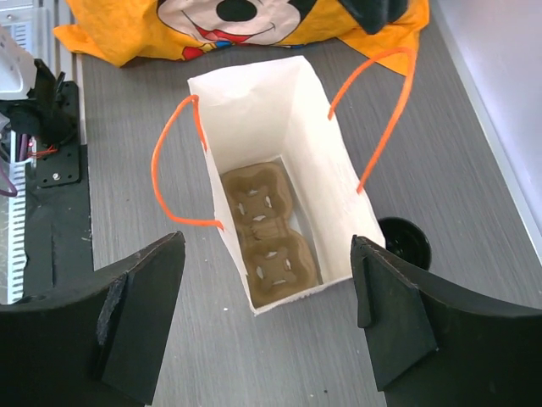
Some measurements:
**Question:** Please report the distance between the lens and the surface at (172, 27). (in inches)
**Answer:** 21.7 inches.

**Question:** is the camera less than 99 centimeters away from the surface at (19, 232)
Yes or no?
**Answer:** Yes.

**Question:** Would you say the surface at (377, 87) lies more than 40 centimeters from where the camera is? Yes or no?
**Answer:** Yes.

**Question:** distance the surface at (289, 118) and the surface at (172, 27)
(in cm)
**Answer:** 30.0 centimeters.

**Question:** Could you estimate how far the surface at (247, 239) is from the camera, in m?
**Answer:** 0.494 meters.

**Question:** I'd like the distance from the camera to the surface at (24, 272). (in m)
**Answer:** 0.505 meters.

